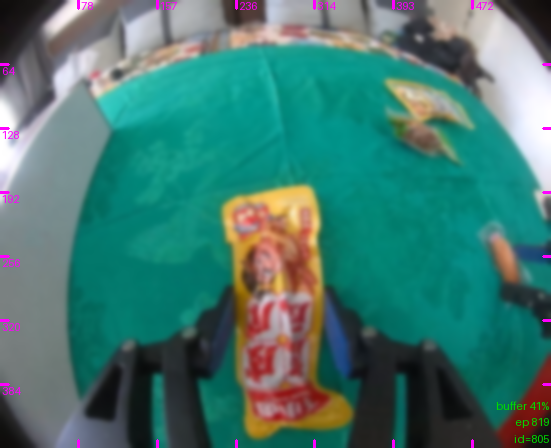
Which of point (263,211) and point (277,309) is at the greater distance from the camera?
Measured from the camera, the farther of point (263,211) and point (277,309) is point (263,211).
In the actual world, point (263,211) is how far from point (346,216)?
The distance separating point (263,211) and point (346,216) is roughly 2.4 inches.
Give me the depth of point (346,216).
From where the picture was taken, point (346,216) is about 5.9 inches away.
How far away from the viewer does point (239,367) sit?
Point (239,367) appears at a camera distance of 3.8 inches.
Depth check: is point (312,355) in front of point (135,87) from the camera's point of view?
Yep
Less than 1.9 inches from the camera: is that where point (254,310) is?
Nope
